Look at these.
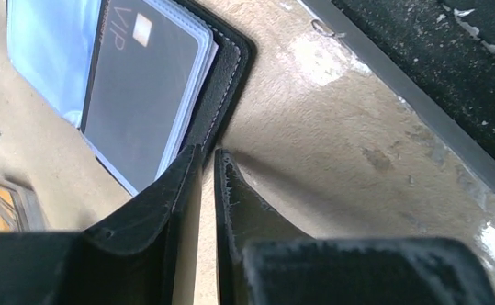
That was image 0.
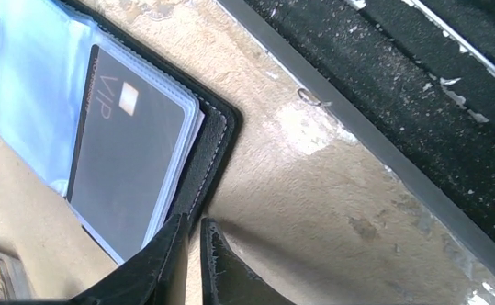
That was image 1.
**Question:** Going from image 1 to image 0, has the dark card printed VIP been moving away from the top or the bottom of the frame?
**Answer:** The bottom.

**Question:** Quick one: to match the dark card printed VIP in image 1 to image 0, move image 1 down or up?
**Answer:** Up.

